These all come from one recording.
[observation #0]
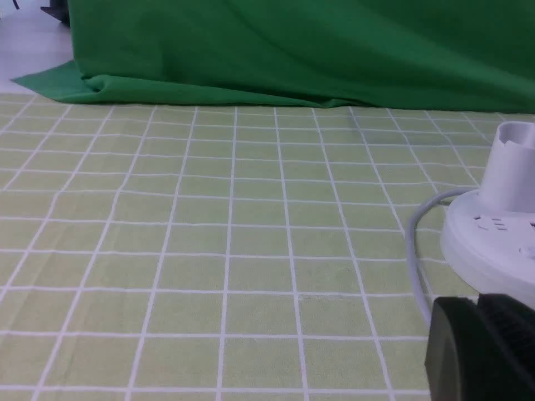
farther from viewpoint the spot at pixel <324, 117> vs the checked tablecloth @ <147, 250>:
The spot at pixel <324, 117>
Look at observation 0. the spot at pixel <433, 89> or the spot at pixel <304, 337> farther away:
The spot at pixel <433, 89>
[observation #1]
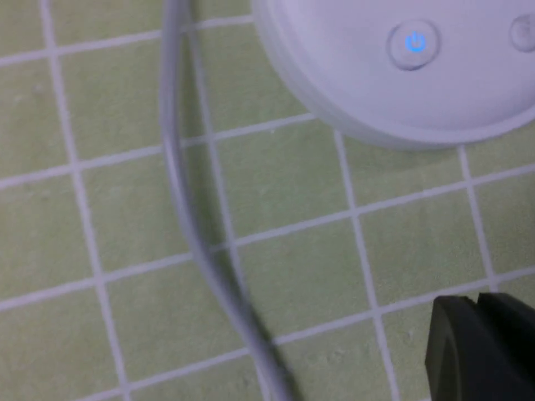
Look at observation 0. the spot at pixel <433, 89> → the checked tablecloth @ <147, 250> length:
16.7 inches
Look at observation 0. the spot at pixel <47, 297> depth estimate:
13.1 inches
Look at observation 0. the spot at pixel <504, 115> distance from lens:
25.1 inches
